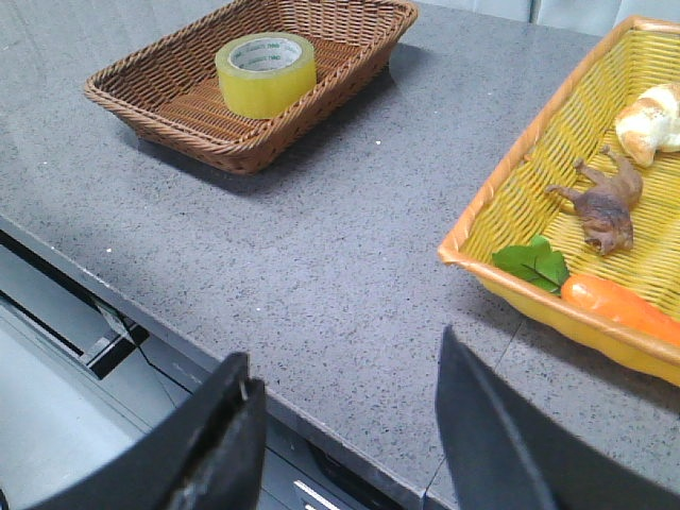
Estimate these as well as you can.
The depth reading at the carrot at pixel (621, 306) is 33.9 centimeters.
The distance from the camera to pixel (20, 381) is 136.0 centimeters.
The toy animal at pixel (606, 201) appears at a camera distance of 41.0 centimeters.
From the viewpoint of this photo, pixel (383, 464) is 32.5 centimeters away.
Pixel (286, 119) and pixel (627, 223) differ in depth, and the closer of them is pixel (627, 223).
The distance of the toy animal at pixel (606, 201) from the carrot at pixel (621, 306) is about 10.5 centimeters.
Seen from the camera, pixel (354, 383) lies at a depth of 36.5 centimeters.
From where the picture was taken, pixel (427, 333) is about 38.9 centimeters away.
